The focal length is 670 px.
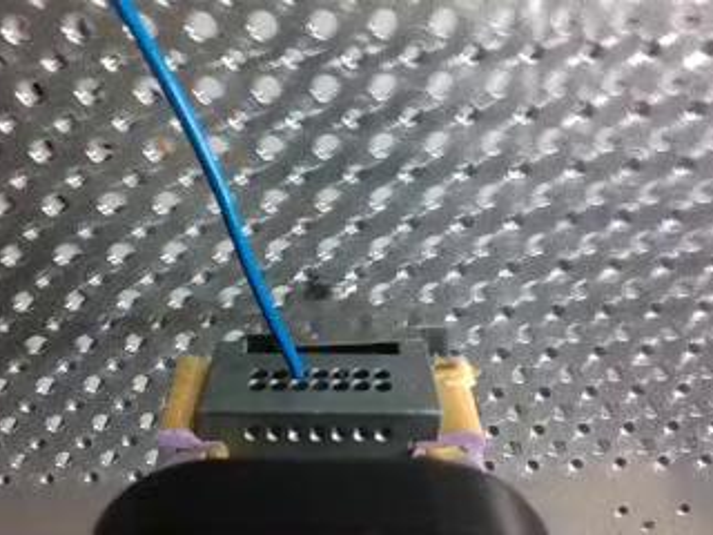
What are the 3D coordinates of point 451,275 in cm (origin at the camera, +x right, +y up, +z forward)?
(3.5, -0.3, 25.4)

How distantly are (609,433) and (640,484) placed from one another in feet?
0.114

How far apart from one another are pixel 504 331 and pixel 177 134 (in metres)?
0.143

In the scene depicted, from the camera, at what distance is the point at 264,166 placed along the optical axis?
230 mm

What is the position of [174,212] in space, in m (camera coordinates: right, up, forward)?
(-0.064, 0.019, 0.234)

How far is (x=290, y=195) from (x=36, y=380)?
128mm

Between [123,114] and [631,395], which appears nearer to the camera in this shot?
[123,114]

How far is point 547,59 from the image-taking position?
0.727 ft

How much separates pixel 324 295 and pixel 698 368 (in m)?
0.154

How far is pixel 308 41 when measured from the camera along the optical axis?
0.700 feet

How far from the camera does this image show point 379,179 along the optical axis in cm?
23.6

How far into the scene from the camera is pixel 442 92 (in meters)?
0.224

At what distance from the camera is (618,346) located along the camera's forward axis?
273 millimetres

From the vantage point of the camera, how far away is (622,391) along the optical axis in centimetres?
28.2

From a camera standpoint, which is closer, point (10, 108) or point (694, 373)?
point (10, 108)

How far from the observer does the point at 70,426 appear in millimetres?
270

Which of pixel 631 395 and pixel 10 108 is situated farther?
pixel 631 395
